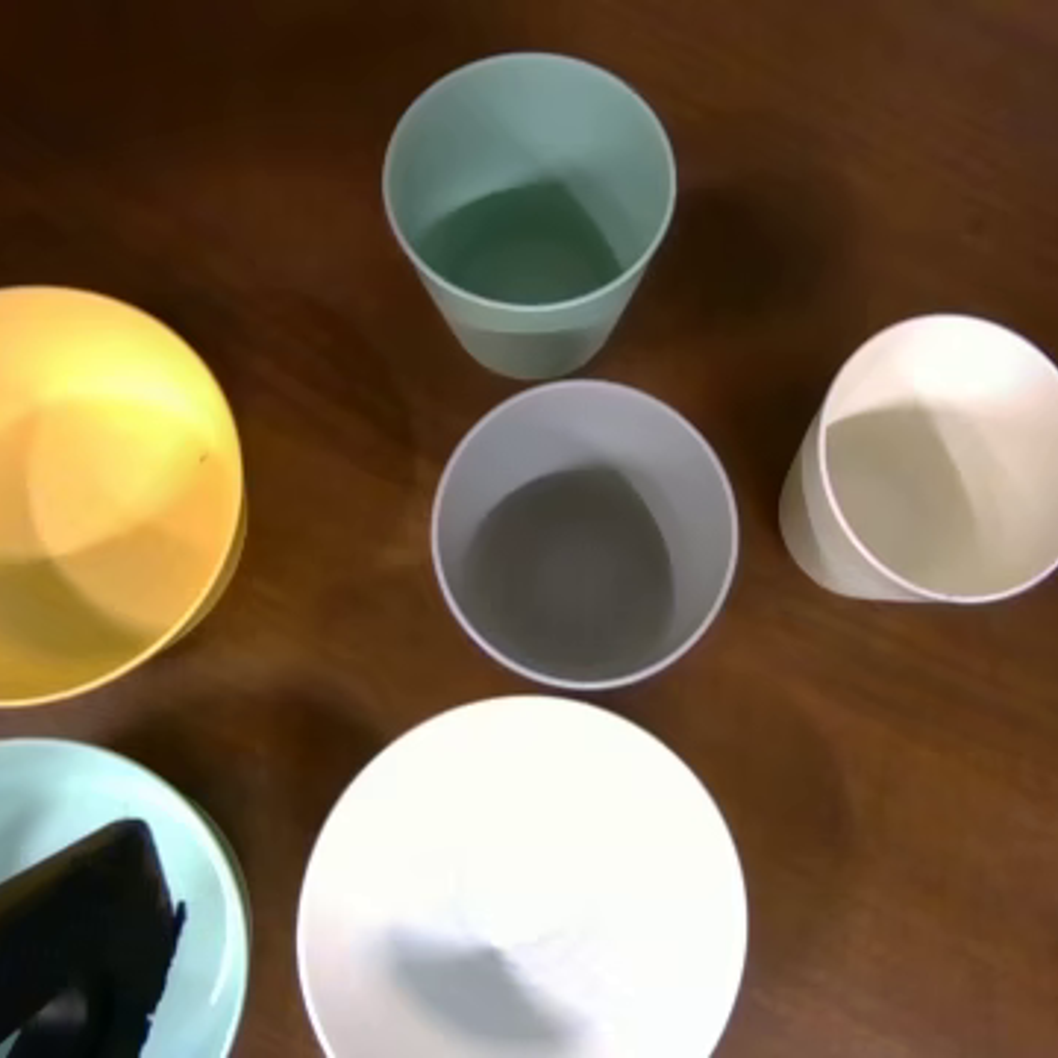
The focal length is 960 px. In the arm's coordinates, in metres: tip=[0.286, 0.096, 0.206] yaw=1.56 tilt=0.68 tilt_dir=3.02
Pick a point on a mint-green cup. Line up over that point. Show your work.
Mint-green cup: pixel (530, 171)
Spot straight below the gripper: (574, 783)
Gap right in the image ≈ -0.018 m
Gap up in the image ≈ 0.189 m
Image right, in the arm's axes = (cos(yaw), sin(yaw)) = (cos(1.56), sin(1.56)) = (0.011, 1.000)
Image up, in the arm's axes = (-sin(yaw), cos(yaw)) = (-1.000, 0.011)
Move = gap right * image right + gap up * image up = -0.018 * (0.011, 1.000) + 0.189 * (-1.000, 0.011) = (-0.189, -0.016) m
Target = tip + move = (0.286, 0.096) + (-0.189, -0.016) = (0.097, 0.080) m
Length of the move = sqrt((-0.189)^2 + (-0.016)^2) = 0.190 m
Already lined up (within 0.02 m)? 0.190 >= 0.02, so no
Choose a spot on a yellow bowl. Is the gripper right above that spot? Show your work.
Yellow bowl: pixel (22, 501)
Spot straight below the gripper: (574, 783)
Gap right in the image ≈ -0.178 m
Gap up in the image ≈ 0.086 m
Image right, in the arm's axes = (cos(yaw), sin(yaw)) = (cos(1.56), sin(1.56)) = (0.011, 1.000)
Image up, in the arm's axes = (-sin(yaw), cos(yaw)) = (-1.000, 0.011)
Move = gap right * image right + gap up * image up = -0.178 * (0.011, 1.000) + 0.086 * (-1.000, 0.011) = (-0.088, -0.177) m
Target = tip + move = (0.286, 0.096) + (-0.088, -0.177) = (0.198, -0.081) m
Length of the move = sqrt((-0.088)^2 + (-0.177)^2) = 0.198 m
Lined up (within 0.02 m)? 0.198 >= 0.02, so no
